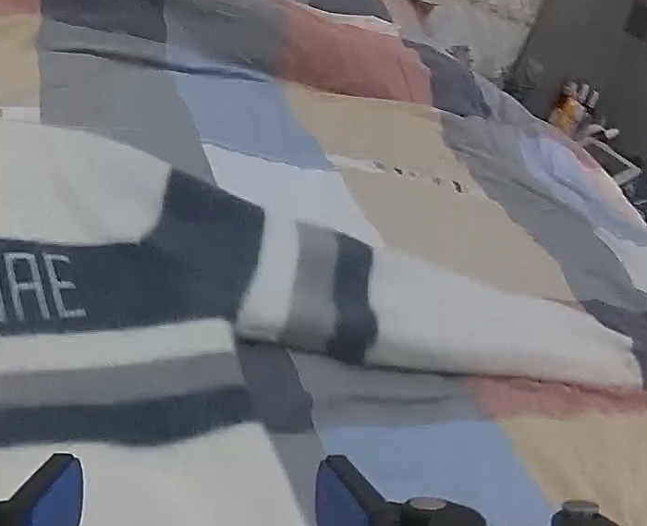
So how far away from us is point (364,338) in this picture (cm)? Looks like 49cm.
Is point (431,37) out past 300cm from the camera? No.
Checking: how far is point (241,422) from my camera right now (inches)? I'd estimate 15in.
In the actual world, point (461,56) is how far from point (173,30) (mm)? Close to 752mm.
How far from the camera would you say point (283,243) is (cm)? Roughly 55cm from the viewpoint.
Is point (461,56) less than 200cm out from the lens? Yes.
